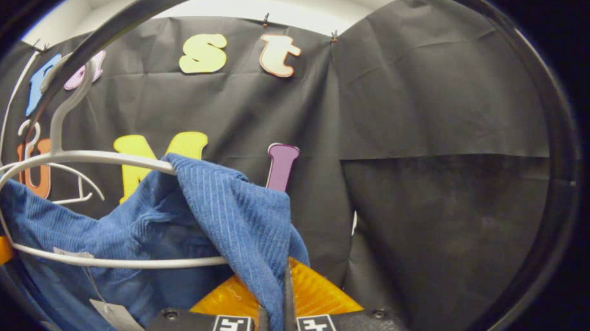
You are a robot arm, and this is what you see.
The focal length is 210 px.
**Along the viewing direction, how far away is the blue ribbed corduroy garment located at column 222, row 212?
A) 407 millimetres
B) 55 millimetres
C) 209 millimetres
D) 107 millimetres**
D)

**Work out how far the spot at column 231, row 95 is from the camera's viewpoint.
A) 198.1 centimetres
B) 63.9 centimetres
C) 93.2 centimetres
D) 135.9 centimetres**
B)

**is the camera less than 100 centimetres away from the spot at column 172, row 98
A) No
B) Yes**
B)

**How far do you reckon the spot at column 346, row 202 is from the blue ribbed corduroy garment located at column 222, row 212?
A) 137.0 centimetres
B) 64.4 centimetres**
B)

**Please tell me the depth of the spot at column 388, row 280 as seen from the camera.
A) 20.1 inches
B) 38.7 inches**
A)

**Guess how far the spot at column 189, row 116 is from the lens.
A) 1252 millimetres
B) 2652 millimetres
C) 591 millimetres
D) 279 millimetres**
C)

